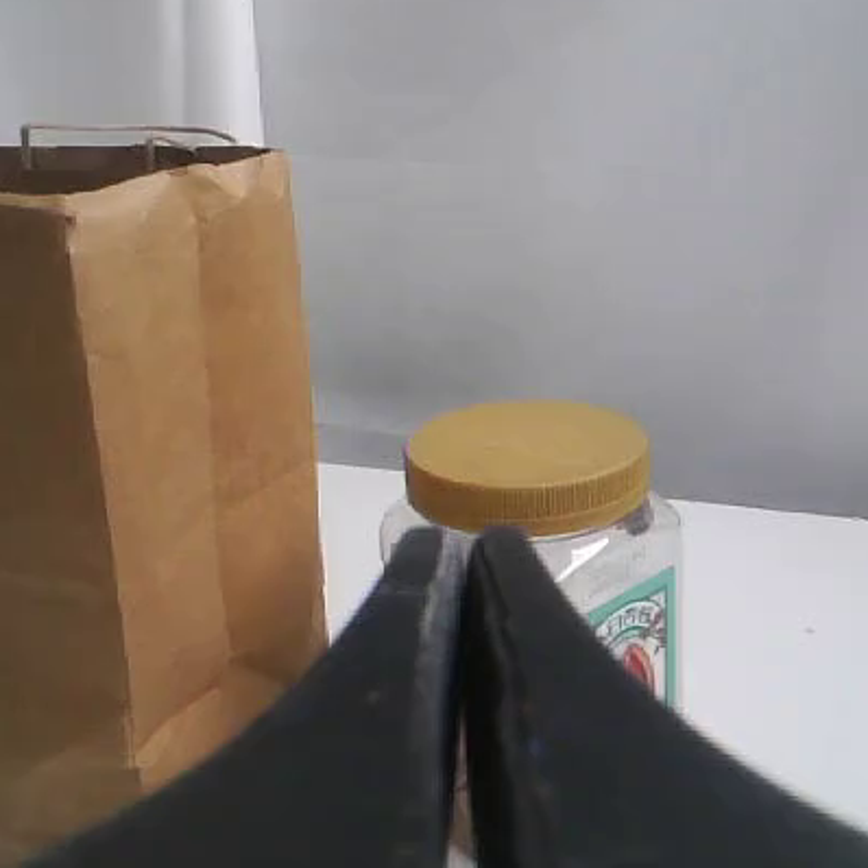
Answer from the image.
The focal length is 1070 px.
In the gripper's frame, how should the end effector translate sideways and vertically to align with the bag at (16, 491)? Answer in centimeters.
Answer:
left by 14.1cm, down by 9.1cm
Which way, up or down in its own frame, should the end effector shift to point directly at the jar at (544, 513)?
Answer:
down
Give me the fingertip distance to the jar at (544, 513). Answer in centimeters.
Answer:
approx. 24.5cm
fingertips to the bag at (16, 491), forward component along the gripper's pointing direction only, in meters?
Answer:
approx. 0.219m
